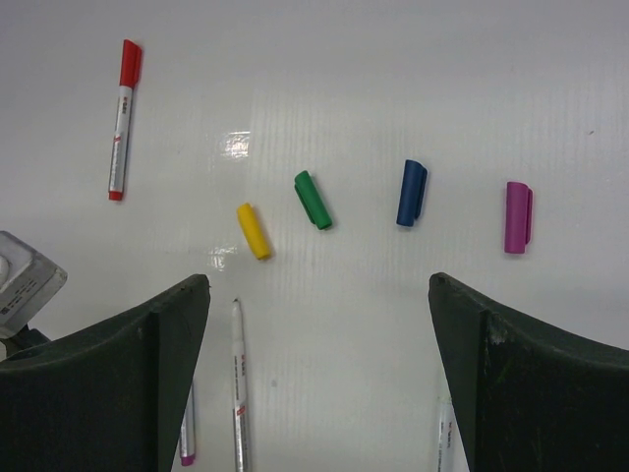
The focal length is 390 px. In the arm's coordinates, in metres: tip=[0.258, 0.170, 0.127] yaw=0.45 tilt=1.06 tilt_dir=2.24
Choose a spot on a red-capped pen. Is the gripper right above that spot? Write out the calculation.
Red-capped pen: pixel (122, 118)
Spot straight below the gripper: (380, 285)
Offset right in the picture ≈ -0.219 m
Offset up in the picture ≈ 0.145 m
Picture right, in the arm's axes = (cos(yaw), sin(yaw)) = (cos(0.45), sin(0.45)) = (0.900, 0.435)
Picture up, in the arm's axes = (-sin(yaw), cos(yaw)) = (-0.435, 0.900)
Move = offset right × picture right + offset up × picture up = -0.219 × (0.900, 0.435) + 0.145 × (-0.435, 0.900) = (-0.260, 0.035) m
New position = tip + move = (0.258, 0.170) + (-0.260, 0.035) = (-0.002, 0.205) m
Length of the move = √((-0.260)² + 0.035²) = 0.262 m
Lined up (within 0.02 m)? 0.262 ≥ 0.02, so no
